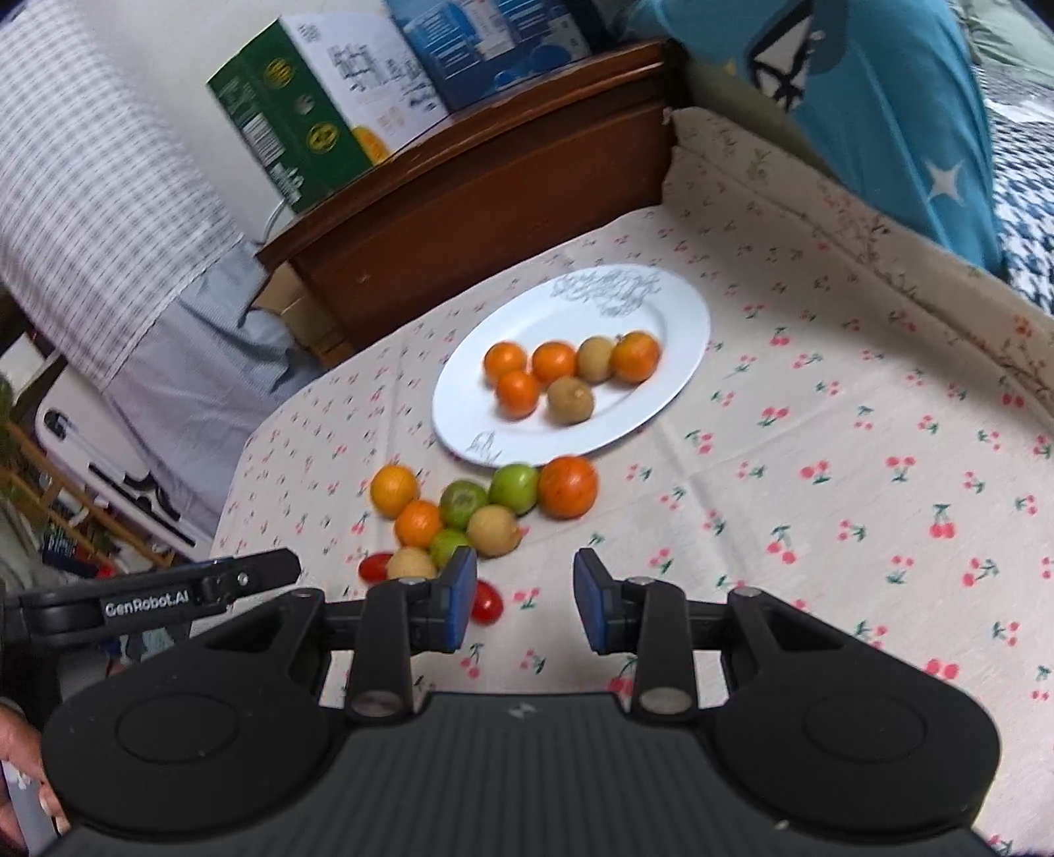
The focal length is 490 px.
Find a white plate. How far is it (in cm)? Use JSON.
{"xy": [572, 308], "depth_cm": 38.1}
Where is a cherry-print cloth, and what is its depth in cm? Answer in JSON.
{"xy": [854, 453], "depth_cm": 19.4}
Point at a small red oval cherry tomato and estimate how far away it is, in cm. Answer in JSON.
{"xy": [488, 605], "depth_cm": 22.6}
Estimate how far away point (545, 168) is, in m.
0.423
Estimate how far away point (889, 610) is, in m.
0.143
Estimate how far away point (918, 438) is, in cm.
17.8
